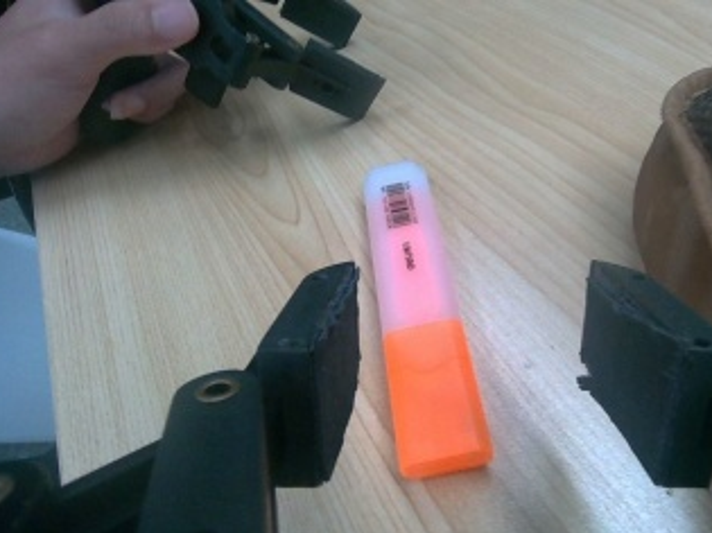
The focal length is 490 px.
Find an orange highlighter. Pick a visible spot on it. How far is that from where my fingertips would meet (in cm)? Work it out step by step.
Where the fingertips would meet: at (469, 299), depth ≈ 11.2 cm
Orange highlighter: at (444, 441), depth ≈ 12.5 cm
Forward = object depth - fingertip depth = 12.5 - 11.2 = 1.3 cm
Right of the fingertips ≈ -0.5 cm
Down from the fingertips ≈ 3.7 cm
Distance = √(forward² + right² + down²) = √(1.3² + (-0.5)² + 3.7²) = 4.0 cm
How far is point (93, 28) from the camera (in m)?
0.185
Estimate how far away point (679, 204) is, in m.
0.140
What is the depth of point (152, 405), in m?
0.156
